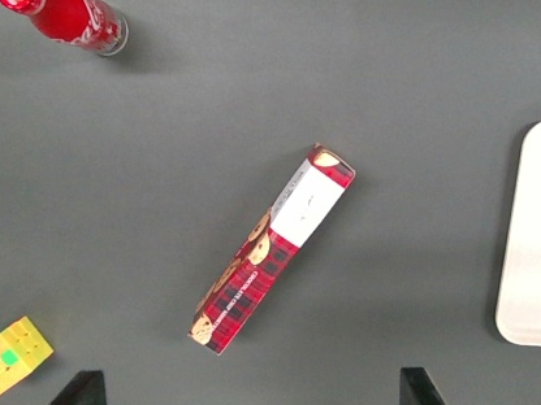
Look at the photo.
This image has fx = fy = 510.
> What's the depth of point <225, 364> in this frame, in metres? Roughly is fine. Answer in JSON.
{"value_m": 0.61}
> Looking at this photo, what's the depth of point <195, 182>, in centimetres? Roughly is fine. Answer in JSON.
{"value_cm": 57}
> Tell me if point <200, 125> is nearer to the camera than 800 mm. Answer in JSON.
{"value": true}
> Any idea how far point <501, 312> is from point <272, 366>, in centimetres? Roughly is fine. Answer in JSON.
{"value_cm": 28}
